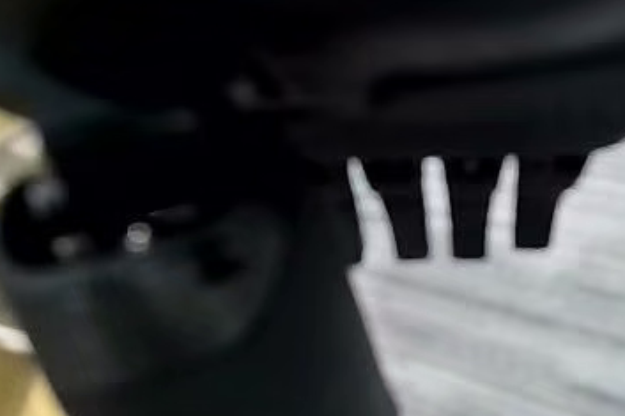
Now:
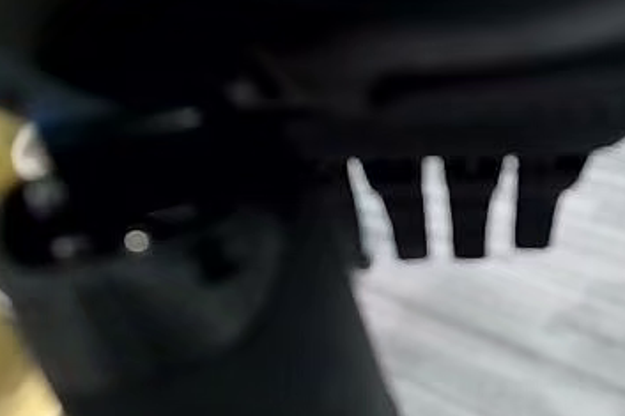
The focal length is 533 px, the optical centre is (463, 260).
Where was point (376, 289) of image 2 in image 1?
[378, 274]
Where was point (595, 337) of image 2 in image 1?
[602, 294]
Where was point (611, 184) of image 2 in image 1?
hidden
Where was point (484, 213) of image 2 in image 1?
on the gripper
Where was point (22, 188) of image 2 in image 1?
on the gripper
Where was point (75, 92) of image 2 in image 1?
on the gripper
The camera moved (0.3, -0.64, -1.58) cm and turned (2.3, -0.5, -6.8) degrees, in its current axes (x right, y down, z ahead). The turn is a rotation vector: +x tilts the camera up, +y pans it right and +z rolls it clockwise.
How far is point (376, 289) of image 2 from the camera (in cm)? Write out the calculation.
Same point in image 1: (378, 274)
Lens distortion: small
Without the rotation = (378, 274) rotated by (-2.3, 0.5, 6.8) degrees = (380, 285)
Disparity in x = 380 - 376 = 4 px, too small to triangulate
Depth ≈ 71.7 cm
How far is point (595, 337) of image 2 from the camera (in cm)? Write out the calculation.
Same point in image 1: (602, 294)
Lens distortion: small
Without the rotation = (602, 294) rotated by (-2.3, 0.5, 6.8) degrees = (601, 332)
Disparity in x = 601 - 595 = 6 px, too small to triangulate
Depth ≈ 59.6 cm
